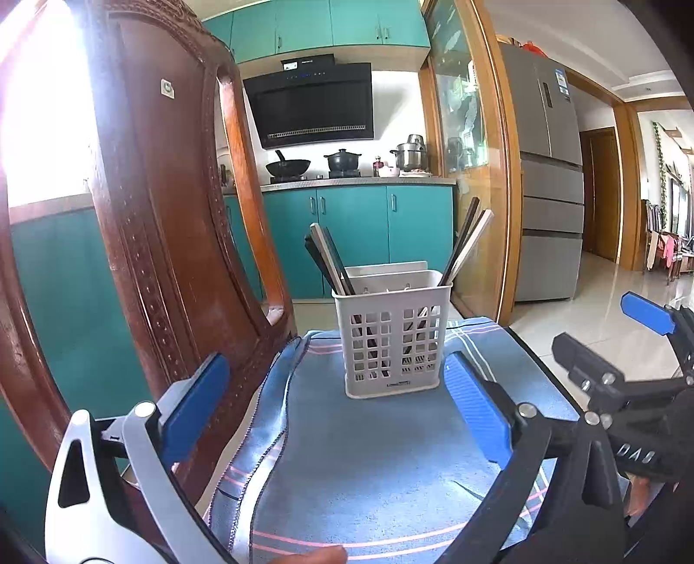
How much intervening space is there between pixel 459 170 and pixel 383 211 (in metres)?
0.58

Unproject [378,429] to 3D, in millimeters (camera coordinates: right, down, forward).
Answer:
(53, 186, 292)

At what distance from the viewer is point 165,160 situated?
0.669 feet

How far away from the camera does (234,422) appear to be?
23.2 centimetres

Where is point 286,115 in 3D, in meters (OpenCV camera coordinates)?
(-0.372, -1.268, 1.747)

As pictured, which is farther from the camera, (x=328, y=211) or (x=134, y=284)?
(x=328, y=211)

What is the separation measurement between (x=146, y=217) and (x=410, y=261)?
1654mm

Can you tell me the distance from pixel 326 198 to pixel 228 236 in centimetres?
138.6

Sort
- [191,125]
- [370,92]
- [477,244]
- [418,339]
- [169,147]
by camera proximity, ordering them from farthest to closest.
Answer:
1. [370,92]
2. [477,244]
3. [418,339]
4. [191,125]
5. [169,147]

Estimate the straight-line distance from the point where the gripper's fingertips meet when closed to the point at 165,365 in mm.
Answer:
144

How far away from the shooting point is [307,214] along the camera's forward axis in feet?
5.40

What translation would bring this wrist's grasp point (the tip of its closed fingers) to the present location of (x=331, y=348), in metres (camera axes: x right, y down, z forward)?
(-0.007, 0.088, 0.342)

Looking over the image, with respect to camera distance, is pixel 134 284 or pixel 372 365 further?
pixel 372 365

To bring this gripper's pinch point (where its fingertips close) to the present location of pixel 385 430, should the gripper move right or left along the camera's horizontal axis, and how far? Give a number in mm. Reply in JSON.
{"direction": "right", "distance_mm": 62}

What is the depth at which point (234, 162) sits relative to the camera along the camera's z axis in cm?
36.8

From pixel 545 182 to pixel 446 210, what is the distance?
762mm

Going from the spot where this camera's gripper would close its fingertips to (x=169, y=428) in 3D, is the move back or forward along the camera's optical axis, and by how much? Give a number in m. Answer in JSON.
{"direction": "back", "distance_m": 0.069}

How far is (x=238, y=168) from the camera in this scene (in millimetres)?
371

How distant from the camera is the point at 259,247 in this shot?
408 millimetres

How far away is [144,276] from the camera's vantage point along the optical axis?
170mm

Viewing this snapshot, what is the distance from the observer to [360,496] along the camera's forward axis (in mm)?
200

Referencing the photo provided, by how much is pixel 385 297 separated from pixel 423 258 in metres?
1.49

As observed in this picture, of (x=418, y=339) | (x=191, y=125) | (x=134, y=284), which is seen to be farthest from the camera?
(x=418, y=339)

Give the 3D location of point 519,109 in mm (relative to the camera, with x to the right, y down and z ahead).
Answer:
(1195, -1107, 1149)

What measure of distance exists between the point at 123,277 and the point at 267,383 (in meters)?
0.27

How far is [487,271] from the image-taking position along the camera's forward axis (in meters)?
1.21

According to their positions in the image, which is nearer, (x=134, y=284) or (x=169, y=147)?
(x=134, y=284)
